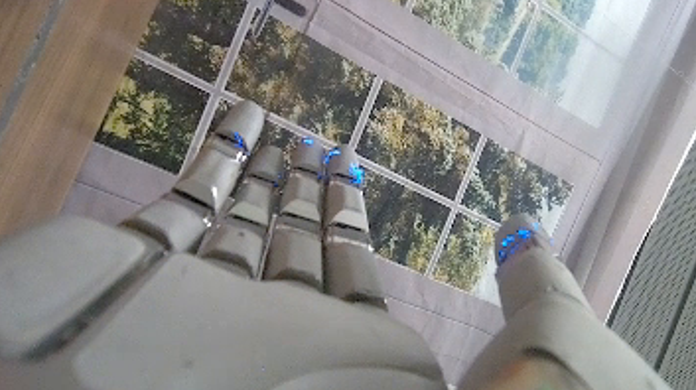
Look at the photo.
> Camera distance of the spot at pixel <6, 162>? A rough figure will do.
Approx. 34 cm.
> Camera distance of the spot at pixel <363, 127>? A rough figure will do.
Approx. 64 cm.
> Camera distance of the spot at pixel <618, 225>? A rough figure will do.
Approx. 76 cm.
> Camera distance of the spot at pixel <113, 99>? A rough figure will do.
Approx. 55 cm.
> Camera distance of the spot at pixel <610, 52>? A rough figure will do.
Approx. 72 cm.
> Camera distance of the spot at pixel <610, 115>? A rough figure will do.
Approx. 74 cm.
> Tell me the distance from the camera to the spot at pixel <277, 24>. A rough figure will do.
Approx. 59 cm.
